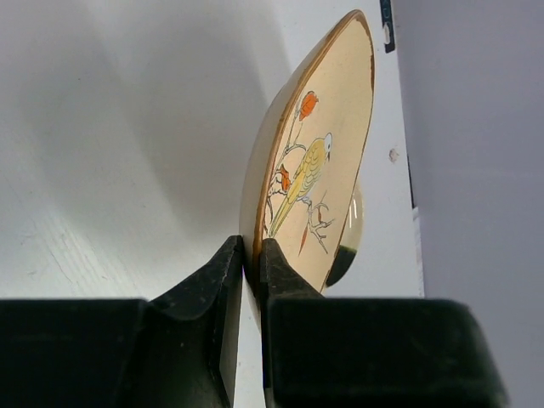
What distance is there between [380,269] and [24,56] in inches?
20.90

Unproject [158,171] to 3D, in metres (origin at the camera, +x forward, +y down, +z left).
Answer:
(0.256, -0.028, 0.082)

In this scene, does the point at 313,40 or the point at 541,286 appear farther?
the point at 541,286

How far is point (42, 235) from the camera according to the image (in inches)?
7.93

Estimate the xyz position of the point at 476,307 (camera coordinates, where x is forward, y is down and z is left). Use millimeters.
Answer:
(695, 211, -444)

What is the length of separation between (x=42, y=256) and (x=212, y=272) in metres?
0.157

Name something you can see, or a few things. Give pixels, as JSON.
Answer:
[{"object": "bird plate", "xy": [314, 170]}]

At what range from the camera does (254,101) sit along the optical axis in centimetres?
30.8

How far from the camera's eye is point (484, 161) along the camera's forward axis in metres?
0.550

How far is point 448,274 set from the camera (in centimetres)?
70.3

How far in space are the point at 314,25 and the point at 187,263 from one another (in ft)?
0.956

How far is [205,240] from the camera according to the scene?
295 mm

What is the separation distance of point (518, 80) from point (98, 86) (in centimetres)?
54.0

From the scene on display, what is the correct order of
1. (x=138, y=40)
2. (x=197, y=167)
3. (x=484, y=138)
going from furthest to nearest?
(x=484, y=138) → (x=197, y=167) → (x=138, y=40)

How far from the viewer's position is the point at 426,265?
729 millimetres

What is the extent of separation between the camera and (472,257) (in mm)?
649

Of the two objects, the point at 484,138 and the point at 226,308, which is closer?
the point at 226,308

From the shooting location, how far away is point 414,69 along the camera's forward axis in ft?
1.792
